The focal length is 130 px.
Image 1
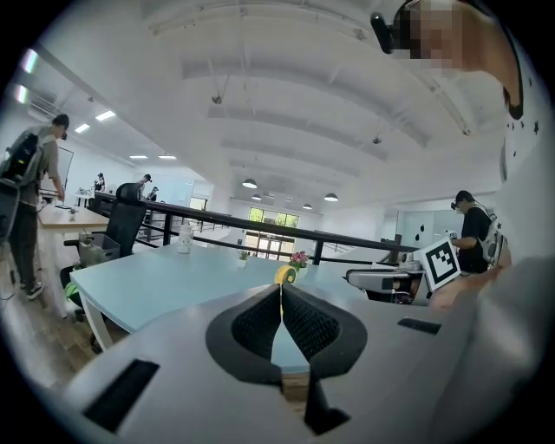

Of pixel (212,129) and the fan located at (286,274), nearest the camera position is the fan located at (286,274).
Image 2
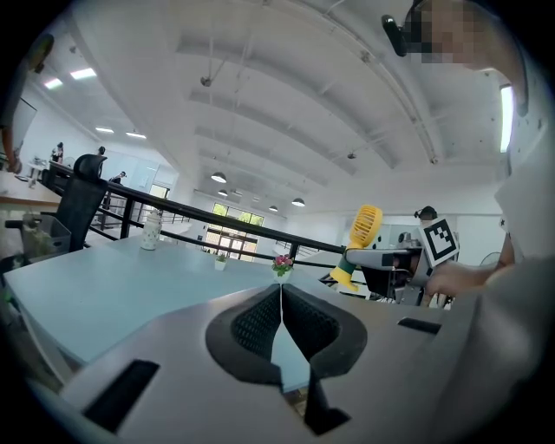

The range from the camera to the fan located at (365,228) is 0.20 m.
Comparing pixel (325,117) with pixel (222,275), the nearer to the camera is pixel (222,275).
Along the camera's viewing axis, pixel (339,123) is 2.41 m out.
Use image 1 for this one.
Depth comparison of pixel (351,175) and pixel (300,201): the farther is pixel (300,201).
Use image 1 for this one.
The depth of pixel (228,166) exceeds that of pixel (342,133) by 2.59 m.
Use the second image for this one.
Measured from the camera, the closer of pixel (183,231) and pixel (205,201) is pixel (183,231).
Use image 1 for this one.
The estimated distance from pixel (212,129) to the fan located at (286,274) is 4.69 m.
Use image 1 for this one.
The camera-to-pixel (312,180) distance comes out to 5.62 m.
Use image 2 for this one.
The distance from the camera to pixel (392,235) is 4.01 m.
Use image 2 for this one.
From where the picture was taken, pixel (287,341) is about 0.26 m away.
